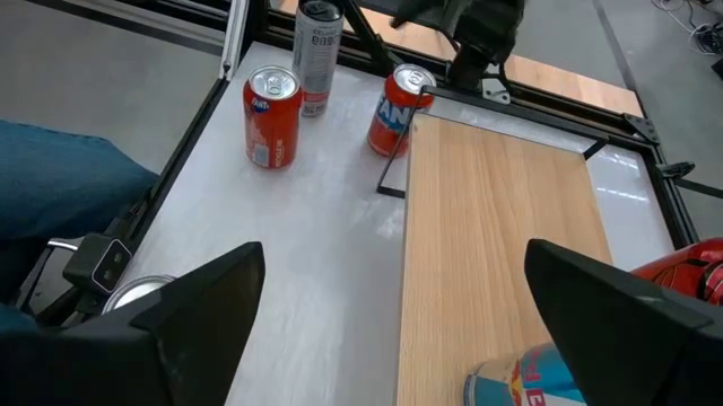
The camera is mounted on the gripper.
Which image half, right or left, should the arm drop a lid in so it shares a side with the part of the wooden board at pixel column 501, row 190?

Right

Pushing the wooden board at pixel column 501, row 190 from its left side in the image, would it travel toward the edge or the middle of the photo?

The edge

